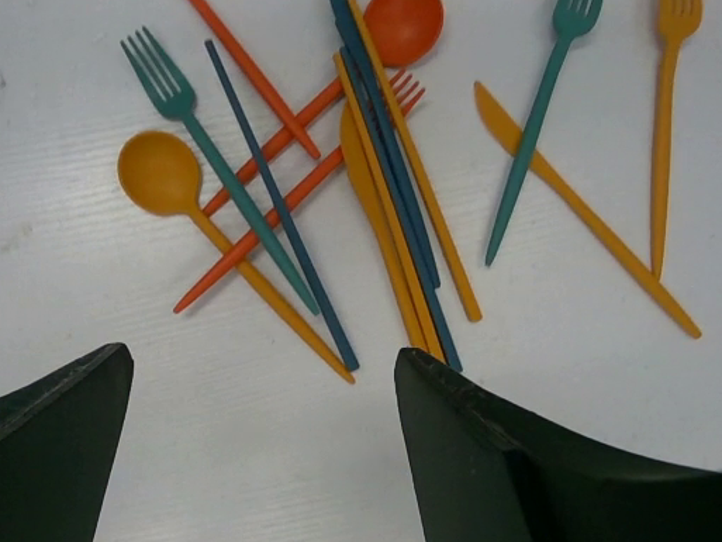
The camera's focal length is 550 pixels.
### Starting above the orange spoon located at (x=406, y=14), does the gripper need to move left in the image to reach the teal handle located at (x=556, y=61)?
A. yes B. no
B.

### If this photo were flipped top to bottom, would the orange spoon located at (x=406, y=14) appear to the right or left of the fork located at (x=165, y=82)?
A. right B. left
A.

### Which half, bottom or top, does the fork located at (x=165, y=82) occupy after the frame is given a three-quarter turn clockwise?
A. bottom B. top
A.

